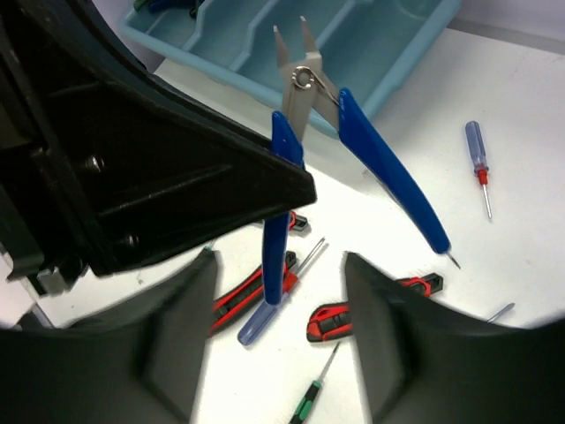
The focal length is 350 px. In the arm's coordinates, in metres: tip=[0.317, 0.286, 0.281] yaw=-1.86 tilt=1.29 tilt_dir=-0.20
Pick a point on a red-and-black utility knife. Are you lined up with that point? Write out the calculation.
Red-and-black utility knife: pixel (330, 320)
Spot straight below the gripper: (279, 259)
Error right in the picture ≈ -0.024 m (as if seen from straight overhead; perspective puts the point's pixel right of the landing spot)
Error up in the picture ≈ 0.004 m
Picture right, in the arm's axes = (cos(yaw), sin(yaw)) = (cos(-1.86), sin(-1.86)) = (-0.285, -0.958)
Picture up, in the arm's axes = (-sin(yaw), cos(yaw)) = (0.958, -0.285)
Move = error right × picture right + error up × picture up = -0.024 × (-0.285, -0.958) + 0.004 × (0.958, -0.285) = (0.011, 0.022) m
Goal = tip + move = (0.317, 0.286) + (0.011, 0.022) = (0.328, 0.308) m
Distance to move = √(0.011² + 0.022²) = 0.025 m
Lined up (within 0.02 m)? 0.025 ≥ 0.02, so no
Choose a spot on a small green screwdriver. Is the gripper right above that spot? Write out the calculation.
Small green screwdriver: pixel (306, 402)
Spot straight below the gripper: (279, 259)
Error right in the picture ≈ -0.056 m (as if seen from straight overhead; perspective puts the point's pixel right of the landing spot)
Error up in the picture ≈ -0.078 m
Picture right, in the arm's axes = (cos(yaw), sin(yaw)) = (cos(-1.86), sin(-1.86)) = (-0.285, -0.958)
Picture up, in the arm's axes = (-sin(yaw), cos(yaw)) = (0.958, -0.285)
Move = error right × picture right + error up × picture up = -0.056 × (-0.285, -0.958) + (-0.078) × (0.958, -0.285) = (-0.059, 0.076) m
Goal = tip + move = (0.317, 0.286) + (-0.059, 0.076) = (0.258, 0.362) m
Distance to move = √((-0.059)² + 0.076²) = 0.096 m
Lined up (within 0.02 m)? 0.096 ≥ 0.02, so no
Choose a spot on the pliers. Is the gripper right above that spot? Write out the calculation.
Pliers: pixel (309, 90)
Spot straight below the gripper: (279, 259)
Error right in the picture ≈ 0.024 m
Error up in the picture ≈ 0.051 m
Picture right, in the arm's axes = (cos(yaw), sin(yaw)) = (cos(-1.86), sin(-1.86)) = (-0.285, -0.958)
Picture up, in the arm's axes = (-sin(yaw), cos(yaw)) = (0.958, -0.285)
Move = error right × picture right + error up × picture up = 0.024 × (-0.285, -0.958) + 0.051 × (0.958, -0.285) = (0.042, -0.038) m
Goal = tip + move = (0.317, 0.286) + (0.042, -0.038) = (0.359, 0.248) m
Distance to move = √(0.042² + (-0.038)²) = 0.057 m
Lined up (within 0.02 m)? 0.057 ≥ 0.02, so no
